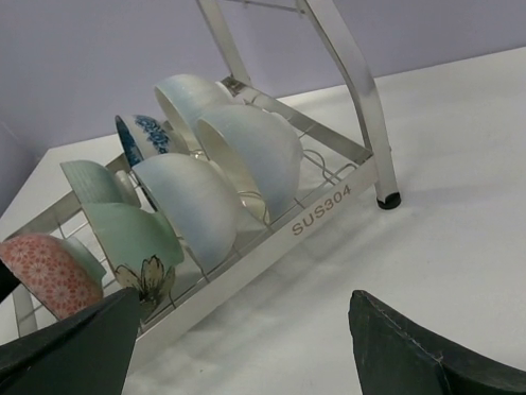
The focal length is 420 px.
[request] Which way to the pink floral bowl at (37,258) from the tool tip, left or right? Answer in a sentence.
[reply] The side of the gripper that the pink floral bowl is on is the left.
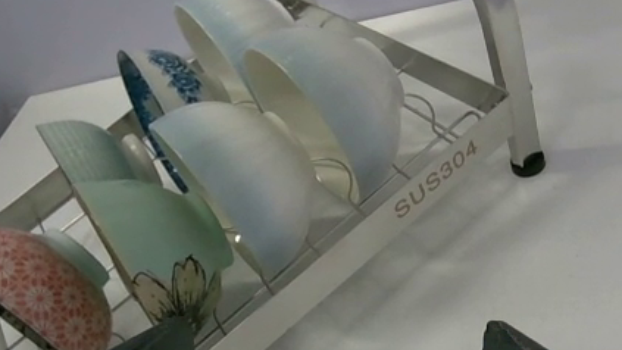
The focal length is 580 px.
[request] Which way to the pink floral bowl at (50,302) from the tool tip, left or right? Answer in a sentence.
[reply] The side of the gripper that the pink floral bowl is on is the left.
